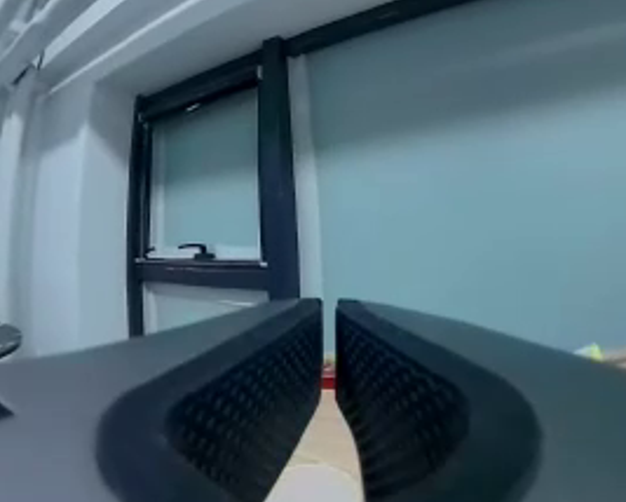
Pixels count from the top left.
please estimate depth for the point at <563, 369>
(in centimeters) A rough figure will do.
7 cm
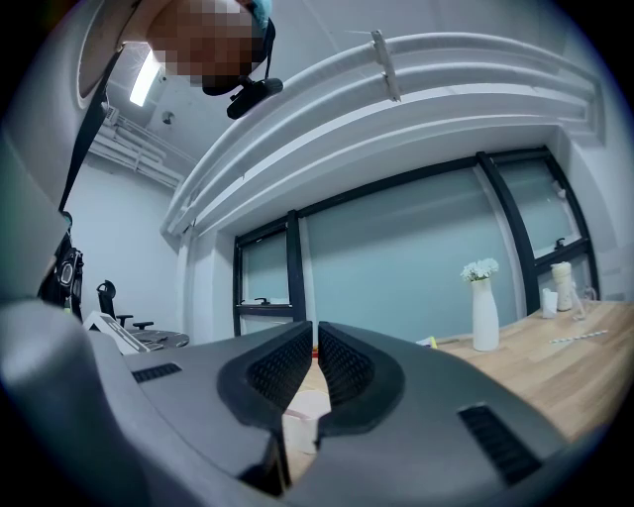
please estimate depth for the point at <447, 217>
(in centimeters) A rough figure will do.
80 cm
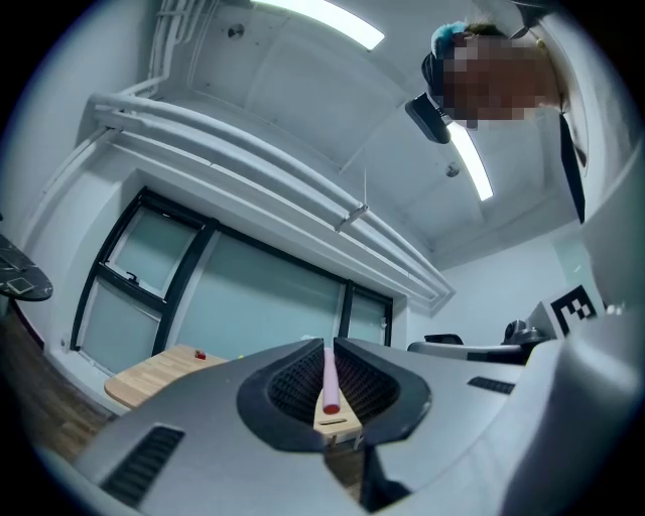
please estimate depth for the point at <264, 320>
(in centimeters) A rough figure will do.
128 cm
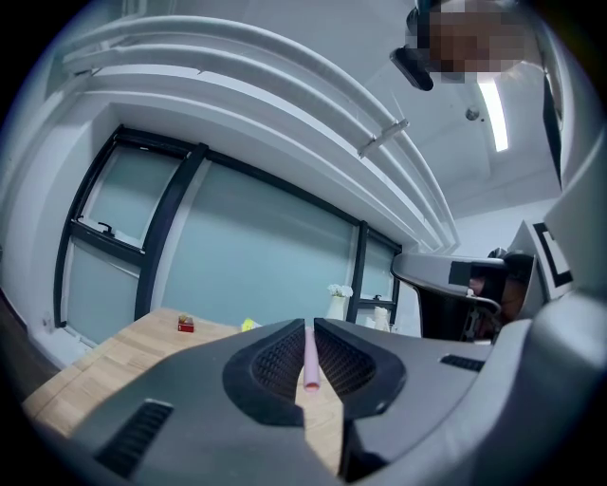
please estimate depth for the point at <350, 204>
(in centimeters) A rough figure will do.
127 cm
